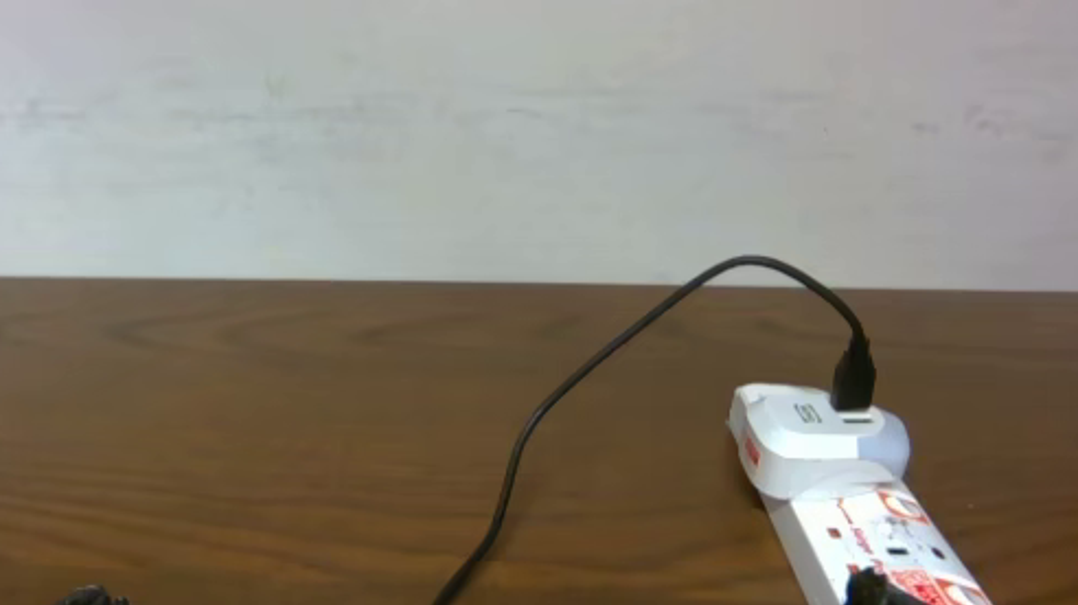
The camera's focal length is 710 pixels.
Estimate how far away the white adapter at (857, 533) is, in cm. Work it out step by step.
Physical size ≈ 6.6 cm
Edge pixels: (794, 567), (917, 501)
Size in the image = √((917 − 794)² + (567 − 501)²) = 140 px
Depth = focal length × physical size / size in the image = 710 × 6.6 / 140 = 33.5 cm
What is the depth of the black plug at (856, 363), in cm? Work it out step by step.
Physical size ≈ 3.5 cm
Edge pixels: (849, 410), (861, 337)
Size in the image = √((861 − 849)² + (410 − 337)²) = 74 px
Depth = focal length × physical size / size in the image = 710 × 3.5 / 74 = 33.6 cm
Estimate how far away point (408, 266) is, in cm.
62.2
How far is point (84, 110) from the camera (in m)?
0.569
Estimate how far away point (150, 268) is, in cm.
63.8
